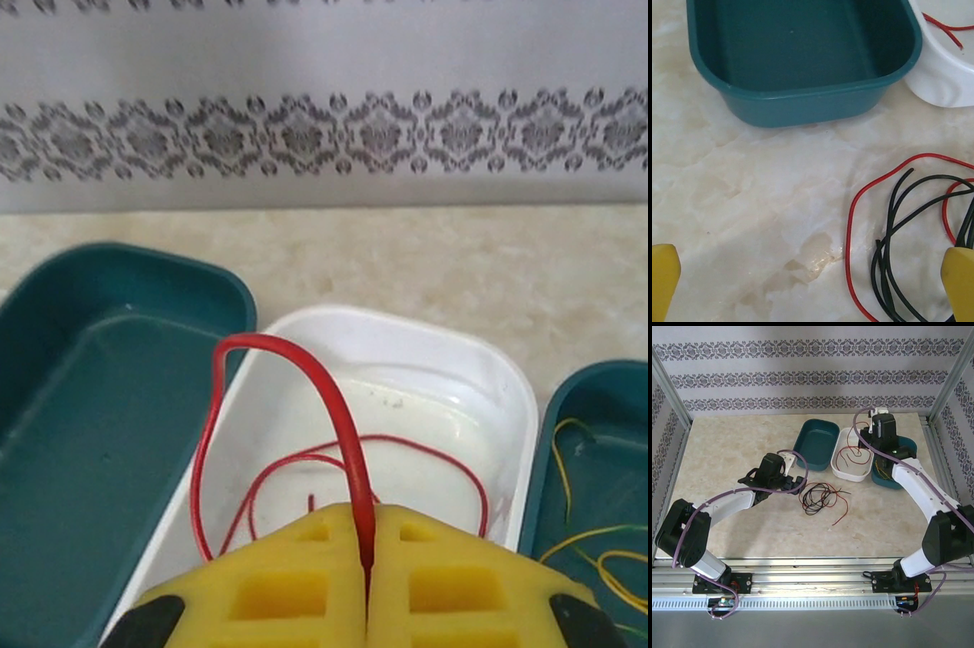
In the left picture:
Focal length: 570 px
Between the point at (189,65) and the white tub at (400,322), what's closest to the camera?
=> the white tub at (400,322)
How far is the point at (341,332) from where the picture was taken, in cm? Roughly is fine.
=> approximately 35 cm
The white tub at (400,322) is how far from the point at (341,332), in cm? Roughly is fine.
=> approximately 4 cm
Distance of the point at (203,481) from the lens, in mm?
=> approximately 296 mm
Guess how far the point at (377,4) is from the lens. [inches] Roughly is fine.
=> approximately 13 in
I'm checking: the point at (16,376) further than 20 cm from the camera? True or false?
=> true
